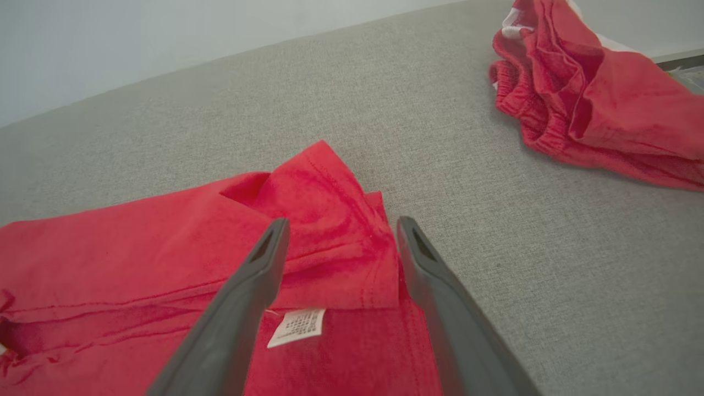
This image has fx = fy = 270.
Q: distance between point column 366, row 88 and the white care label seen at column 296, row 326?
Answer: That's roughly 22 centimetres.
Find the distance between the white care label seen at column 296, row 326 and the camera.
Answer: 14 centimetres, roughly.
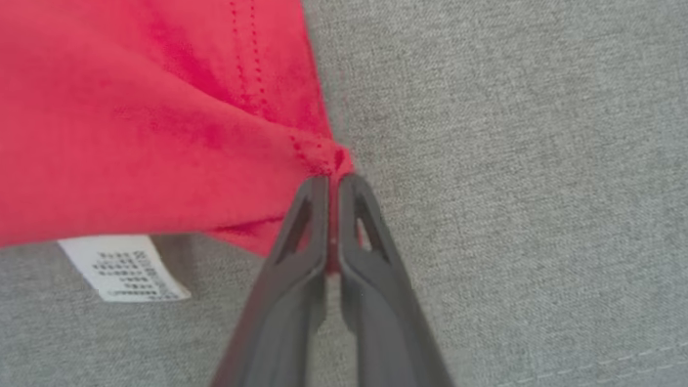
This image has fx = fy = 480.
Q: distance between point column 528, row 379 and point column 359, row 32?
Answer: That's roughly 11 centimetres.
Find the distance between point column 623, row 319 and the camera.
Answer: 13 centimetres, roughly.
